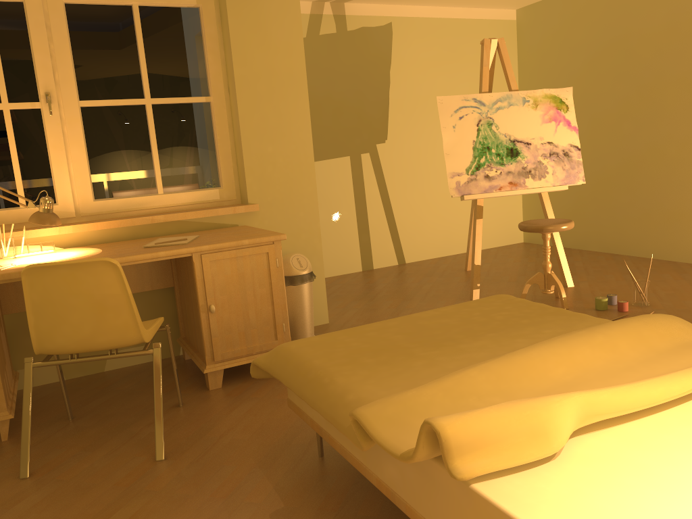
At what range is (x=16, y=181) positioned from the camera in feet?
10.5

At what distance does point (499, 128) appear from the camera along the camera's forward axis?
428 cm

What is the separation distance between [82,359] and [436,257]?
163 inches

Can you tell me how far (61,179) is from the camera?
3276mm

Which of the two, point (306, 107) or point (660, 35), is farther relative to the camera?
point (660, 35)

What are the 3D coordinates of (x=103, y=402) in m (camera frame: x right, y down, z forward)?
(-1.18, 0.69, 2.91)

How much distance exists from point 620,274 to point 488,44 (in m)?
2.03

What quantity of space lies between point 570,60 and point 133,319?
4853mm

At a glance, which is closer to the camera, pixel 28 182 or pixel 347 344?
pixel 347 344

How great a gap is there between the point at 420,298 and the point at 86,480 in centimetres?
276

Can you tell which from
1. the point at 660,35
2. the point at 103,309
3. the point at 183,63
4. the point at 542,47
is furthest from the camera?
the point at 542,47

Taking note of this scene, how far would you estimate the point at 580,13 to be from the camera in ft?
17.8

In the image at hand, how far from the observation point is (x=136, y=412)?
2758 mm

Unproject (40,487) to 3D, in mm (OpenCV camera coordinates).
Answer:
(-1097, 820, 2155)

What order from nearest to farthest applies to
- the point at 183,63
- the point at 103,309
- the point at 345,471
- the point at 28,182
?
the point at 345,471 → the point at 103,309 → the point at 28,182 → the point at 183,63

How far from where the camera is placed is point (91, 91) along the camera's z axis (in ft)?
10.9

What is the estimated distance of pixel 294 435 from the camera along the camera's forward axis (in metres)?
2.39

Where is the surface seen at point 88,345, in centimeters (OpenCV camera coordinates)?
(-100, 33, 232)

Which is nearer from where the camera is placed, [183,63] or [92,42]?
[92,42]

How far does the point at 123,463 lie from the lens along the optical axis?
228 centimetres

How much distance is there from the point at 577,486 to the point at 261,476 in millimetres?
1215

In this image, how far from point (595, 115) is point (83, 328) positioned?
480cm

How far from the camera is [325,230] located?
5428 millimetres
